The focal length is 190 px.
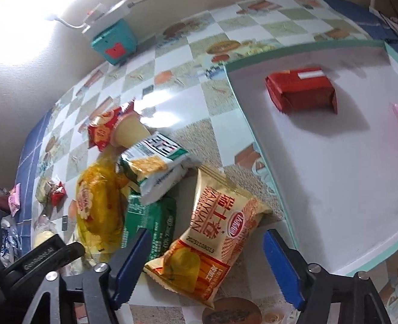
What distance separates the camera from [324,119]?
0.501 feet

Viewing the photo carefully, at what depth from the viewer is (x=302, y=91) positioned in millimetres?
140

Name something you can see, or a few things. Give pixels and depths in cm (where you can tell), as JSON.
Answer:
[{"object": "orange packet", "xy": [218, 233], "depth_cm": 11.8}, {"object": "red box", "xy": [301, 93], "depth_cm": 14.1}, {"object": "desk", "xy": [172, 88], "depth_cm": 24.3}, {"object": "green packet", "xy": [148, 224]}]

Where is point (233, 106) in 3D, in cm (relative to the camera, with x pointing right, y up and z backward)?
(3.8, 6.2, -19.6)

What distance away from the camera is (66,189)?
25.4 cm

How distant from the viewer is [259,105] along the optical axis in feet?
0.597

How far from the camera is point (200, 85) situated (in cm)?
22.6

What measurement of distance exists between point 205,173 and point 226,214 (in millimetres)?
38

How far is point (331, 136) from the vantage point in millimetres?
144

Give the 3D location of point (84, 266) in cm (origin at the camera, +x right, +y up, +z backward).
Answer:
(-13.9, -12.0, -16.4)

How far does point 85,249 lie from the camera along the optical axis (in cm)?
17.0

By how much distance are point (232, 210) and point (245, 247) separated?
0.137ft

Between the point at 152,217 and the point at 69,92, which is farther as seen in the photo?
the point at 69,92

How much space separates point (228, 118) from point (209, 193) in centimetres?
9.4

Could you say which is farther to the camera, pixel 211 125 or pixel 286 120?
pixel 211 125

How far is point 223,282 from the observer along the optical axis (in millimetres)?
131

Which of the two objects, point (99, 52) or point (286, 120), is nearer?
point (286, 120)

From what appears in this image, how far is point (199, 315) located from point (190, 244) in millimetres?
82
